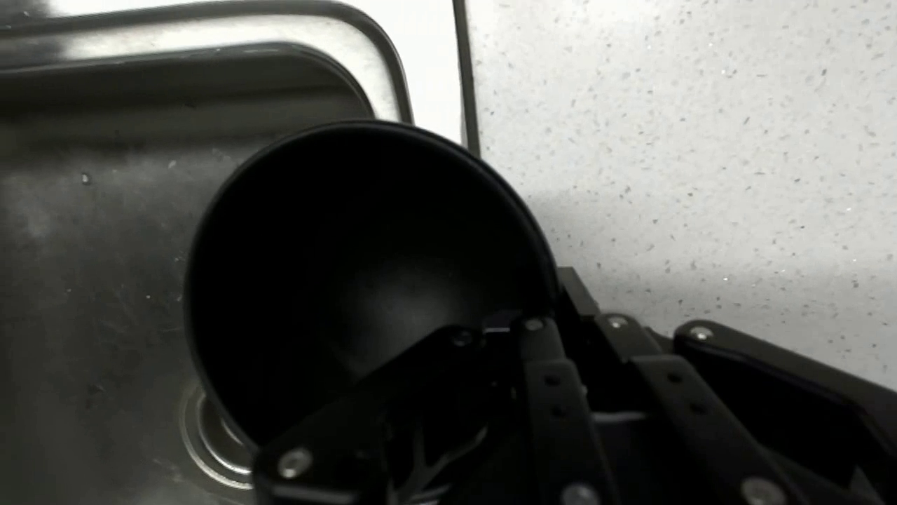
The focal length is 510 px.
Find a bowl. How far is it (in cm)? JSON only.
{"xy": [350, 232], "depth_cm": 20.1}
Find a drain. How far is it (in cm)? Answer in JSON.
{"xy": [216, 442], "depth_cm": 46.7}
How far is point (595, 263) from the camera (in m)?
0.269
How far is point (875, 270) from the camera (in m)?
0.258
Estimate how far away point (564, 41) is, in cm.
25.1
